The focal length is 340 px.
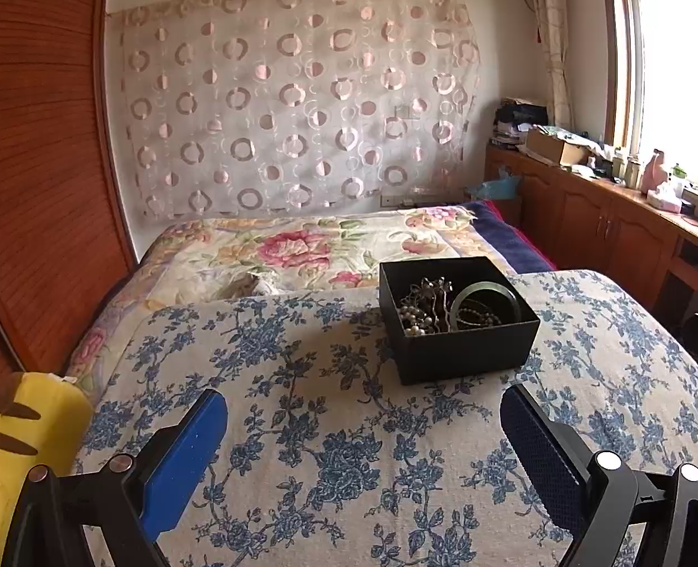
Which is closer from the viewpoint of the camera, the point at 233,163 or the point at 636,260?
the point at 636,260

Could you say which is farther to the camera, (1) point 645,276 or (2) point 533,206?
(2) point 533,206

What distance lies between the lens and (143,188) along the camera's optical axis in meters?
1.882

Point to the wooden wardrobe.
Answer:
[27,166]

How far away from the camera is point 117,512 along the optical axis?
4.5 cm

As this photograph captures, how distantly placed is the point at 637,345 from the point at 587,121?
2004mm

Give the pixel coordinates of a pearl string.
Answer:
(413,319)

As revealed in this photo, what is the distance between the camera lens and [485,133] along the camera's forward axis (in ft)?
6.756

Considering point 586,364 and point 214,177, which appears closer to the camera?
point 586,364

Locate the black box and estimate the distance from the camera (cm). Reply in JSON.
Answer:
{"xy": [457, 319], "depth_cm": 32.8}

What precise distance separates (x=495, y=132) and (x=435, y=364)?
7.524ft

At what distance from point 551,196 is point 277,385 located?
1800mm

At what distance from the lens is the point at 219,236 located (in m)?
1.296

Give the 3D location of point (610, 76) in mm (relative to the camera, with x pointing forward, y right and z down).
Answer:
(1238, 1466, -1210)

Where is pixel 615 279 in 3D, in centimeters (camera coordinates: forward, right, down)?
(118.8, 118.6, -3.0)

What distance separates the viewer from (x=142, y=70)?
4.938ft

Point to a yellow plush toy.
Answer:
(5, 466)

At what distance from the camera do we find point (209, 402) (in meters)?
0.098

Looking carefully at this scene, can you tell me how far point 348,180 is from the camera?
2120 mm

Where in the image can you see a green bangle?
[485,305]

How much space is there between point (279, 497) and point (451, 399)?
0.163 m

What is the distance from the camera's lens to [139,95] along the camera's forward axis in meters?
1.578

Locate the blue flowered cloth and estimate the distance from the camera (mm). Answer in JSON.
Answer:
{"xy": [343, 471], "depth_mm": 220}
